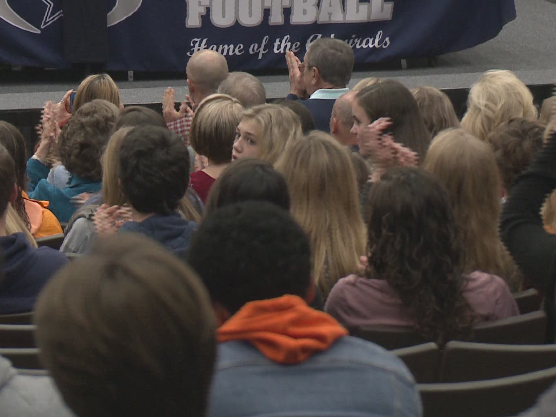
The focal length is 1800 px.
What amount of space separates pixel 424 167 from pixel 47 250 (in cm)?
118

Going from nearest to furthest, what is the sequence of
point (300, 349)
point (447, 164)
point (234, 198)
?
point (300, 349), point (234, 198), point (447, 164)

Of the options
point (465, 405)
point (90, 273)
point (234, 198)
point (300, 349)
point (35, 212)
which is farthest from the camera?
point (35, 212)

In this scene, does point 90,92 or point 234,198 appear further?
point 90,92

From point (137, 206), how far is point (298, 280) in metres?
2.24

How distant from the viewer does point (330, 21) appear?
13.6m

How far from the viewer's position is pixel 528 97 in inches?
318

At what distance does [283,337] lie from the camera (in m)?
2.73

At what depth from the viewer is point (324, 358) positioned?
108 inches

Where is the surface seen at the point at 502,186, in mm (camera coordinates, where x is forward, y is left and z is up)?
(6337, -791, 77)

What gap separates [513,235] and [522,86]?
456 cm

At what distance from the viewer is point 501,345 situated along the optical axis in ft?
13.3

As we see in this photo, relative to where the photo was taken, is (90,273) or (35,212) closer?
(90,273)

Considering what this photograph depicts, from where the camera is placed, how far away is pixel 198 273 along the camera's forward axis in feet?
9.98

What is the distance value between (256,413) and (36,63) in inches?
417

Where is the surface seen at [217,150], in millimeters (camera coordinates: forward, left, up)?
(7086, 240, 228)

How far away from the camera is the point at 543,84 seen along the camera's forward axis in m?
12.8

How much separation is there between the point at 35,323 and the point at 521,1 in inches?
659

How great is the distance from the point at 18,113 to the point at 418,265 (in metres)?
7.32

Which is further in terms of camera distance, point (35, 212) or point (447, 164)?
point (35, 212)

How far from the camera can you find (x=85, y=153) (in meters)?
7.19

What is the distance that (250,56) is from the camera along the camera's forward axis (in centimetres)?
1367

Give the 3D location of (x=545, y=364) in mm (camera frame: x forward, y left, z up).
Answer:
(4130, -615, -358)
